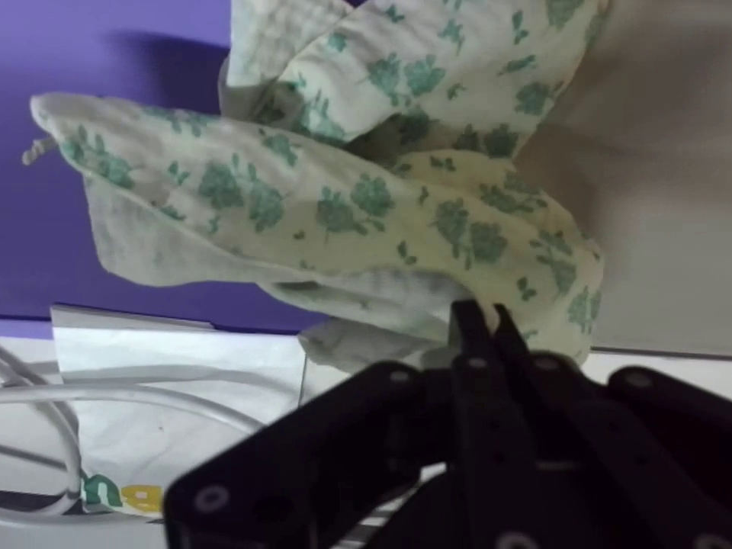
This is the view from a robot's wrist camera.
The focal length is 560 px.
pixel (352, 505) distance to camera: 10.9 cm
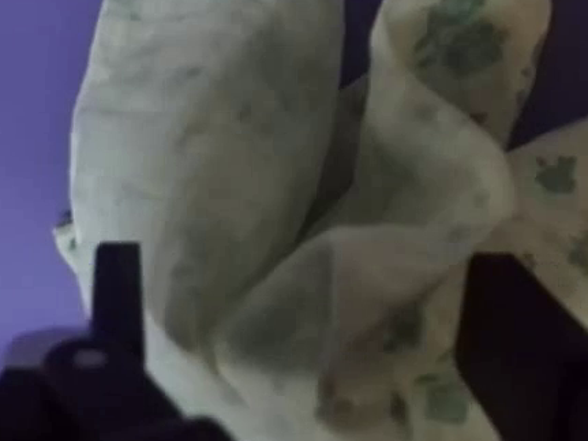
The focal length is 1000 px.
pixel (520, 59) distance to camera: 22.0 cm
